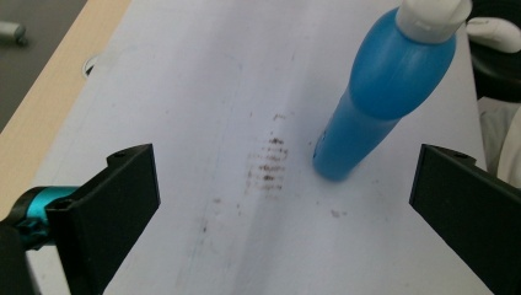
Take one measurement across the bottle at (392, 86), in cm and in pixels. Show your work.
Physical size ≈ 4.5 cm
Edges: (353, 67), (422, 101)
Size in pixels = √((422 - 353)² + (101 - 67)²) = 77 px
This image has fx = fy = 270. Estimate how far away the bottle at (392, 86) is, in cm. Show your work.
Depth = focal length · physical size / size in pixels = 270 · 4.5 / 77 = 15.8 cm
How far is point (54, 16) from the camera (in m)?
1.386
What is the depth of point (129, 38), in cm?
38.5
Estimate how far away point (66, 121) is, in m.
0.332
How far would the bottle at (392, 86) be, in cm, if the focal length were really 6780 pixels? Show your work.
Depth = focal length · physical size / size in pixels = 6780 · 4.5 / 77 = 396.2 cm
